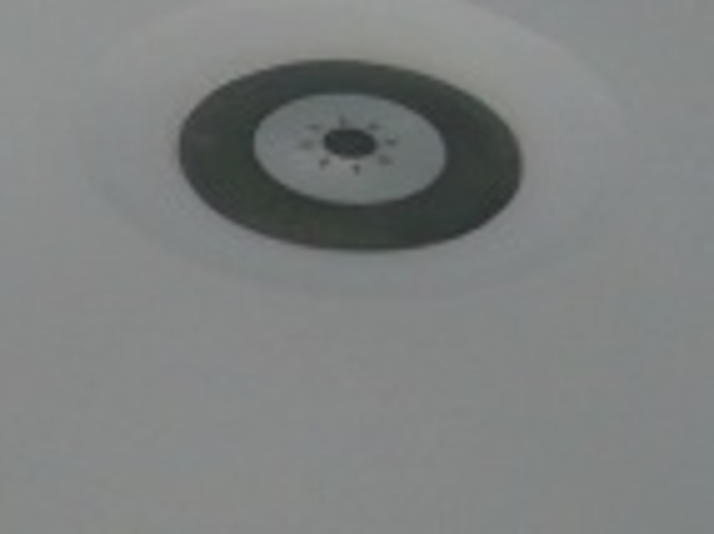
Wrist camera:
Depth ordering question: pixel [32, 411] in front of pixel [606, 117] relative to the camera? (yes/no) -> yes
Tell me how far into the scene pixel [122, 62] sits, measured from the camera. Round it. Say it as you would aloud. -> eight centimetres
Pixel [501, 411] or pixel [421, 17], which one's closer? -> pixel [501, 411]
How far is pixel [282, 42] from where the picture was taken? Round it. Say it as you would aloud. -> eight centimetres
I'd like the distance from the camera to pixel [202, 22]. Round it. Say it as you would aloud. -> eight centimetres
